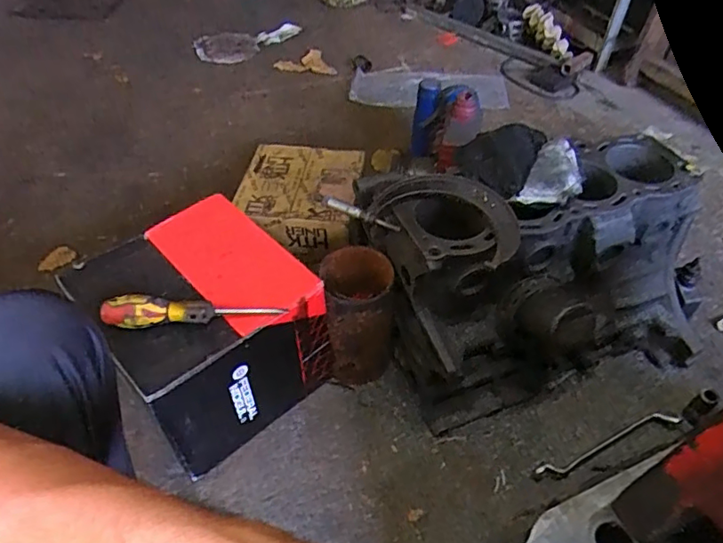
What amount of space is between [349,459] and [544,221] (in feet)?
1.278

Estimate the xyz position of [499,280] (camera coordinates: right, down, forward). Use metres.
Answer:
(0.163, 0.011, 0.646)

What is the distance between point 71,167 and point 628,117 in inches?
47.33

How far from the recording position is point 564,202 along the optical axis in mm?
645

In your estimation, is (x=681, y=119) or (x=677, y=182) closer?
(x=677, y=182)

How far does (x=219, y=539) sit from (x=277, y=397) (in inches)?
19.73

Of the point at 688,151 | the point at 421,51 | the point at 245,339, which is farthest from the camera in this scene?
the point at 421,51

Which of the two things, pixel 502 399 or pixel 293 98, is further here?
pixel 293 98

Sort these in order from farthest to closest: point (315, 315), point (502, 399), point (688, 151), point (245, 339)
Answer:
point (688, 151) → point (502, 399) → point (315, 315) → point (245, 339)

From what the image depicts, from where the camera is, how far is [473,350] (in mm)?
690

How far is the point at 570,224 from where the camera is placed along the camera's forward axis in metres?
0.643

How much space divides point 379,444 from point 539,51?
1115 mm

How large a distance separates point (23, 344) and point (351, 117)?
1074 mm

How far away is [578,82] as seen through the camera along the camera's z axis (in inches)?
52.39

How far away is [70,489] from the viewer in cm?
23.4

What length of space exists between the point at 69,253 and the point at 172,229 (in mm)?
407

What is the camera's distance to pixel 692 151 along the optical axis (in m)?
1.161

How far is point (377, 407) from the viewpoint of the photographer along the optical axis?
76.6 cm

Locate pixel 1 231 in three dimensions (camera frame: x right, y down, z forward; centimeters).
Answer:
(-67.5, -7.5, 102.5)

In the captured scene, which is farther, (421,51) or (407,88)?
(421,51)

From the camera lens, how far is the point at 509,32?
1429mm

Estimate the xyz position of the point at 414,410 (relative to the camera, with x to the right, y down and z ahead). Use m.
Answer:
(0.074, 0.192, 0.758)

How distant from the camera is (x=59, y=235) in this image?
1046 mm
